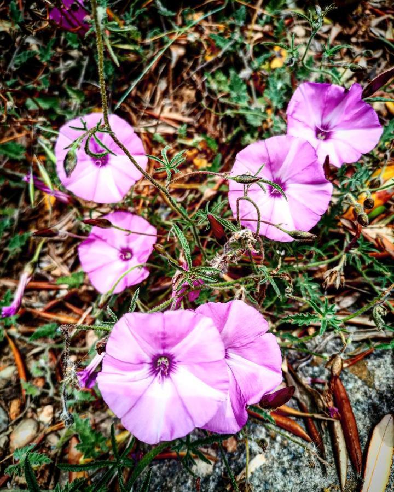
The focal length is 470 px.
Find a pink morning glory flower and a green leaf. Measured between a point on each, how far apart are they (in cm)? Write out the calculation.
Pink morning glory flower: pixel (164, 373), depth: about 14.8 cm
Green leaf: pixel (84, 466), depth: about 15.3 cm
Offset across the image: about 4.1 cm
Depth offset = 15.3 - 14.8 = 0.5 cm
Total distance = sqrt(offset across the image^2 + depth offset^2) = sqrt(4.1^2 + 0.5^2) = 4.1 cm
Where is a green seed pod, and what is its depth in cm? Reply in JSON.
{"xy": [302, 235], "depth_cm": 15.0}
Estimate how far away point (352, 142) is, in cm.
17.5
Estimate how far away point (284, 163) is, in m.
0.17
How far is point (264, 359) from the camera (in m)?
0.15
